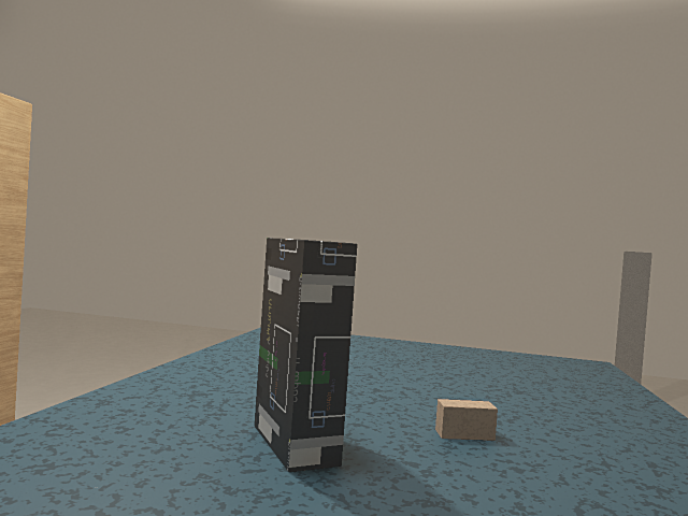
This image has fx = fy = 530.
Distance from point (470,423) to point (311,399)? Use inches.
9.9 inches
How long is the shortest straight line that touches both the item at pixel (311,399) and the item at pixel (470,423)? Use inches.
6.5 inches
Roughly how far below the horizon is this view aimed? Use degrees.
1 degree
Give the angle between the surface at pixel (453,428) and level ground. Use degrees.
90 degrees
